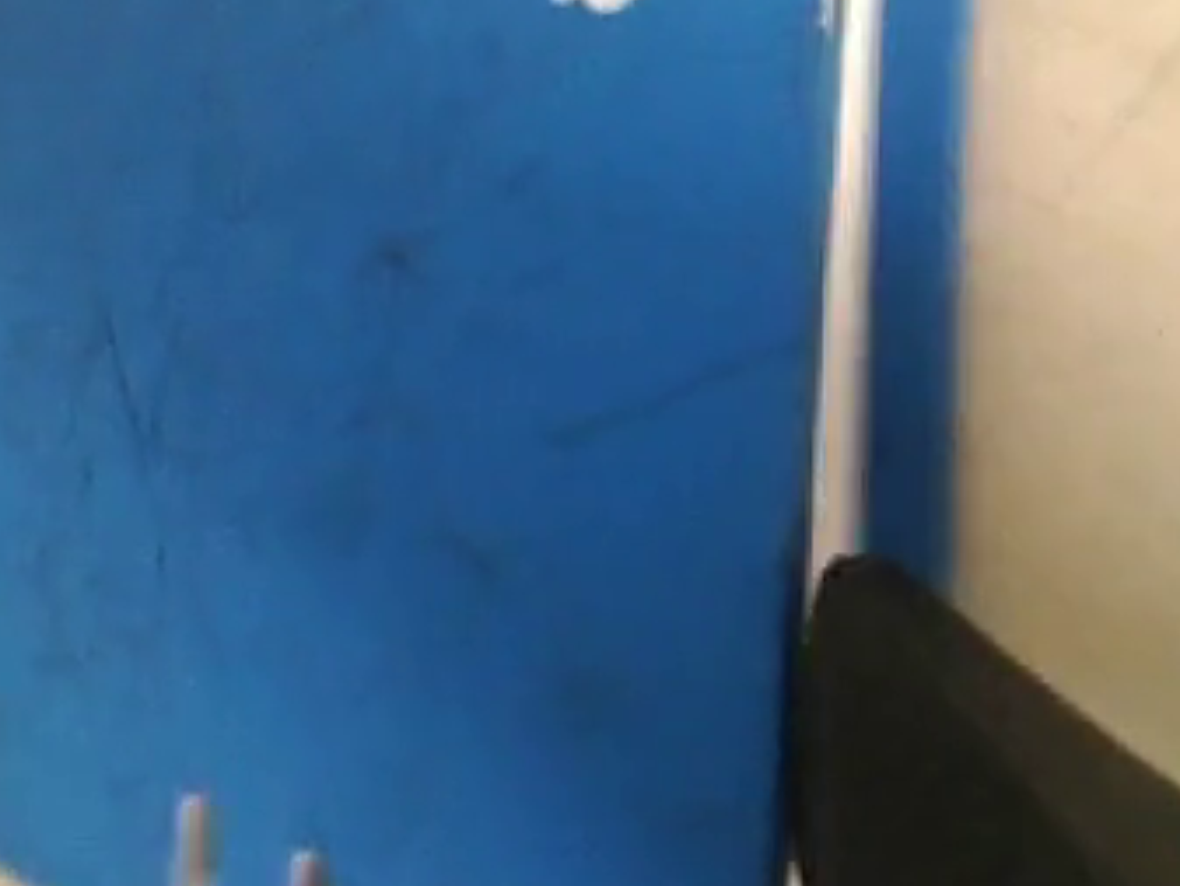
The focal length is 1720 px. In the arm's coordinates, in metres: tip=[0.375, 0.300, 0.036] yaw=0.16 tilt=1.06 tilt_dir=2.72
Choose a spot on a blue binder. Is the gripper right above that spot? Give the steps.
Blue binder: pixel (313, 292)
Spot straight below the gripper: (503, 677)
Offset right in the image ≈ -0.023 m
Offset up in the image ≈ 0.030 m
Image right, in the arm's axes = (cos(yaw), sin(yaw)) = (cos(0.16), sin(0.16)) = (0.987, 0.159)
Image up, in the arm's axes = (-sin(yaw), cos(yaw)) = (-0.159, 0.987)
Move = offset right × image right + offset up × image up = -0.023 × (0.987, 0.159) + 0.030 × (-0.159, 0.987) = (-0.027, 0.026) m
Target = tip + move = (0.375, 0.300) + (-0.027, 0.026) = (0.348, 0.326) m
Distance to move = √((-0.027)² + 0.026²) = 0.037 m
Lined up (within 0.02 m)? 0.037 ≥ 0.02, so no
